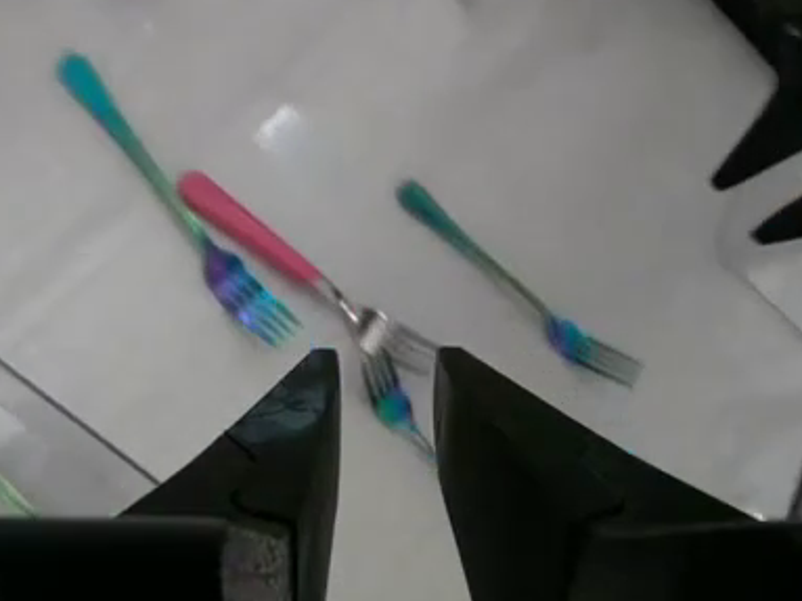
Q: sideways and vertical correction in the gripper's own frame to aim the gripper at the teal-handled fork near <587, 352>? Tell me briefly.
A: Shift 178 mm to the right and 161 mm down.
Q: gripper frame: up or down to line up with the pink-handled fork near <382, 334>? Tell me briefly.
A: It's down.
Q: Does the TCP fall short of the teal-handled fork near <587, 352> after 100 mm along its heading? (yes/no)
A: Yes.
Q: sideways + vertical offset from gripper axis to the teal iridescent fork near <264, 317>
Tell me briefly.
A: It's 40 mm to the left and 102 mm down.
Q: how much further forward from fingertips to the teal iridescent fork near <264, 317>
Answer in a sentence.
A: The approach-axis offset between the TCP and the teal iridescent fork near <264, 317> is 257 mm.
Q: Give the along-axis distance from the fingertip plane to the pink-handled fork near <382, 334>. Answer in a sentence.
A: The remaining forward travel before the fingers are even with the pink-handled fork near <382, 334> is 283 mm.
